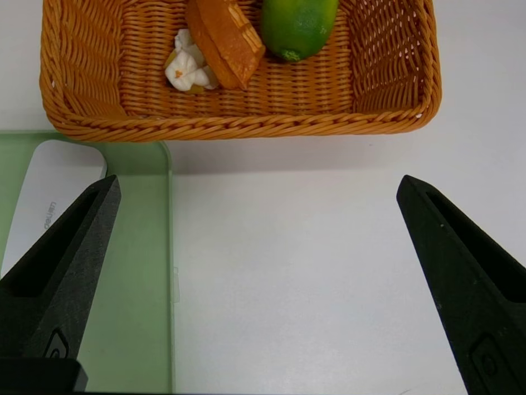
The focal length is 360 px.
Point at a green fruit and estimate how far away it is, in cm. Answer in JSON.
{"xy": [296, 20], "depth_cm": 29.2}
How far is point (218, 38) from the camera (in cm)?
27.3
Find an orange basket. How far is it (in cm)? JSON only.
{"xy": [363, 90], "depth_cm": 33.6}
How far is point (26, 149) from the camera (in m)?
0.334
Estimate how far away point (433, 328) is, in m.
0.330
